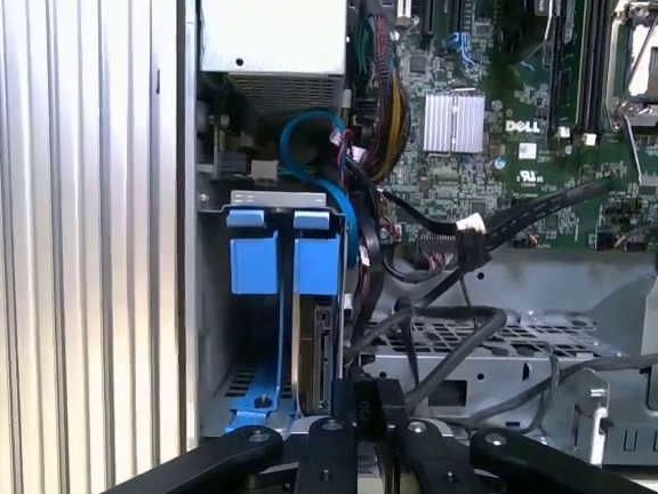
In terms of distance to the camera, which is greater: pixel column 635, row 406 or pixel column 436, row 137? pixel column 436, row 137
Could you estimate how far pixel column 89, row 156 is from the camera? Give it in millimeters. 357mm
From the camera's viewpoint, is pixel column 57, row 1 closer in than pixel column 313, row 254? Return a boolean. false
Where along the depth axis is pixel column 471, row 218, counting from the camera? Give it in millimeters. 339mm
